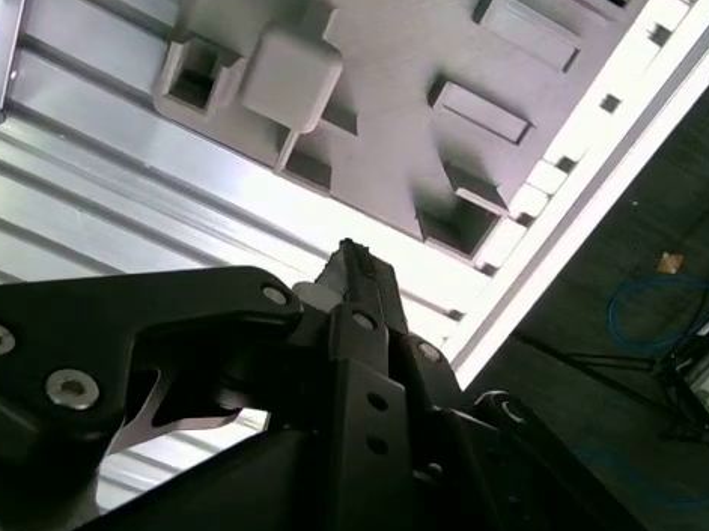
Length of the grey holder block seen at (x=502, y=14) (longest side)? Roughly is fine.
2 in.
